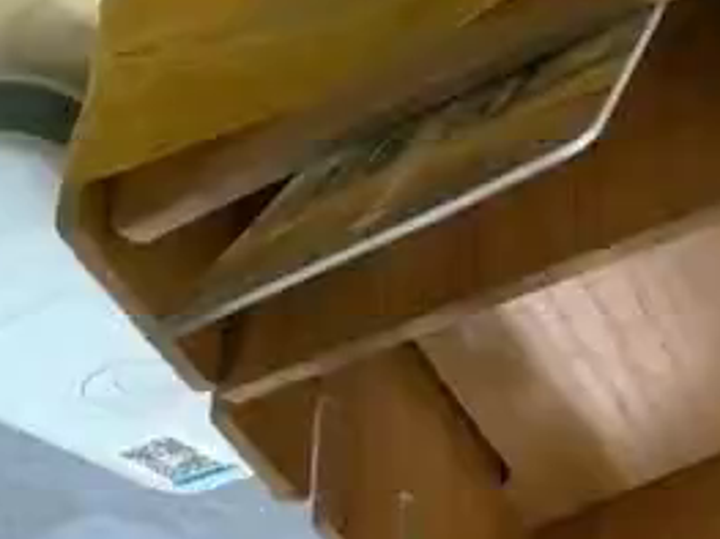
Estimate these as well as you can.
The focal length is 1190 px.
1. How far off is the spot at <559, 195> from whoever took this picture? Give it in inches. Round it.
Approximately 6 inches.
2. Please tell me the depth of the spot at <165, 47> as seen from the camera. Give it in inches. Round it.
Approximately 7 inches.
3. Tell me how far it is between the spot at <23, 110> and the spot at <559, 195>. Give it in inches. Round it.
Approximately 5 inches.
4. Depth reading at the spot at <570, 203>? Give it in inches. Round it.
Approximately 6 inches.
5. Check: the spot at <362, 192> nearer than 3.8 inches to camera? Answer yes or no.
No.
